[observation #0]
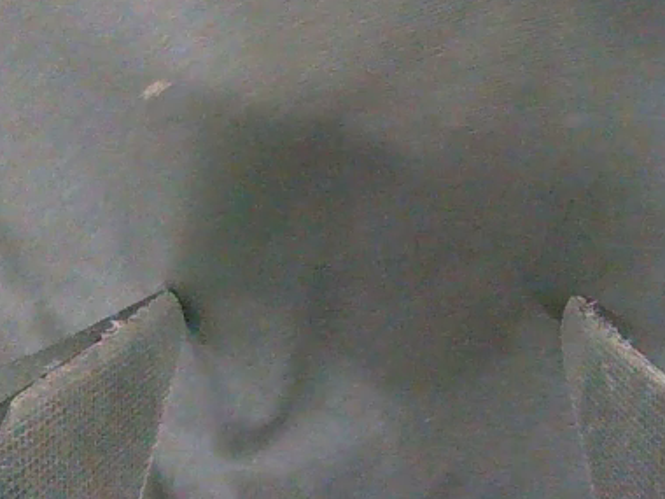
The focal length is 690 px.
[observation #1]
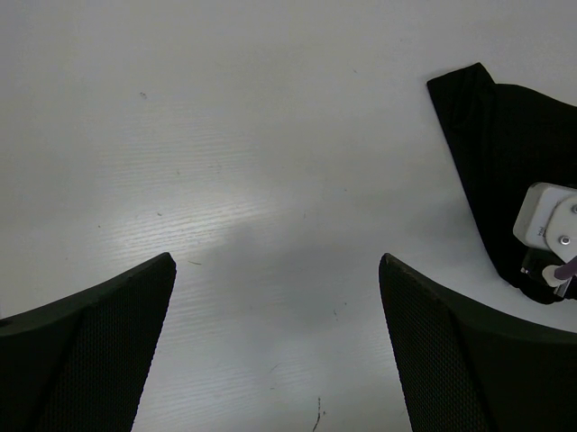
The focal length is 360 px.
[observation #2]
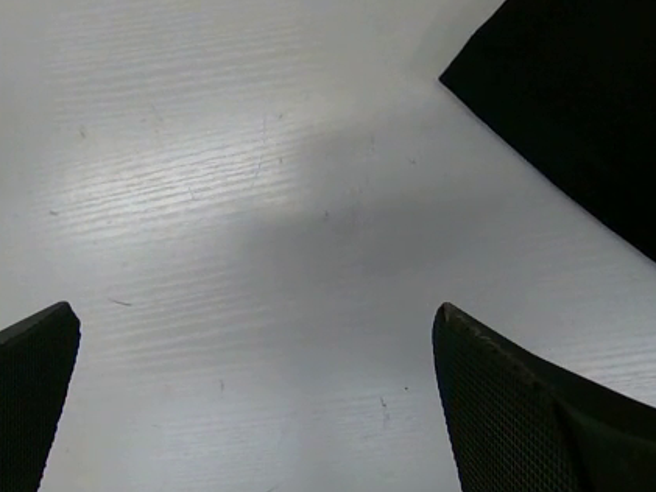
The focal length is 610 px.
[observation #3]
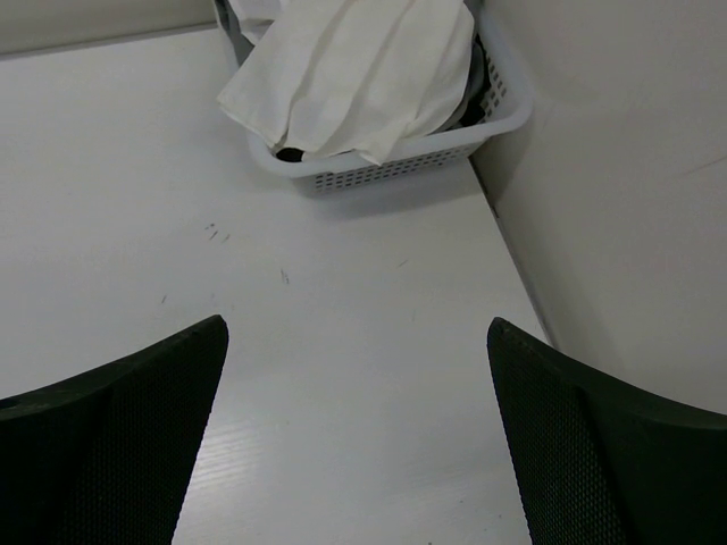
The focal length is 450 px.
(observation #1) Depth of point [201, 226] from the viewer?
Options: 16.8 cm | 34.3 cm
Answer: 34.3 cm
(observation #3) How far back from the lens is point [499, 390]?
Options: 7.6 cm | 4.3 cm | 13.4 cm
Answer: 13.4 cm
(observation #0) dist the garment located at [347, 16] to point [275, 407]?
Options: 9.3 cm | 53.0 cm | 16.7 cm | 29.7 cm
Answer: 9.3 cm
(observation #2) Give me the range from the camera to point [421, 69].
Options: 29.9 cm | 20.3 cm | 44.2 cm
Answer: 29.9 cm
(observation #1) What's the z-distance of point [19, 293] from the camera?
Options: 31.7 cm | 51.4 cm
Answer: 31.7 cm
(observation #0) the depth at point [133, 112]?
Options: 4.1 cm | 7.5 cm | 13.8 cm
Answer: 13.8 cm
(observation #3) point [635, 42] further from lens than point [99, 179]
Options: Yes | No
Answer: No
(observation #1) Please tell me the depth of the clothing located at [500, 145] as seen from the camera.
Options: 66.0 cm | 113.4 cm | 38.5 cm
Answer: 38.5 cm
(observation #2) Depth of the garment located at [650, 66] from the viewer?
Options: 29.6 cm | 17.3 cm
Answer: 29.6 cm
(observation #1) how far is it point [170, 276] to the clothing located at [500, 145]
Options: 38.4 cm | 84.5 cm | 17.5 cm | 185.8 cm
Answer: 38.4 cm
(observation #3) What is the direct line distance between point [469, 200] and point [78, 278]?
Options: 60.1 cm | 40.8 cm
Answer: 40.8 cm
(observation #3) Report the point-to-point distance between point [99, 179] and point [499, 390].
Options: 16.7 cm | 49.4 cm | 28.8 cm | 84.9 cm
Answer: 49.4 cm
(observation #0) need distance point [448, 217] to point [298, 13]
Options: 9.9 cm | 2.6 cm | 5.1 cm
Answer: 5.1 cm
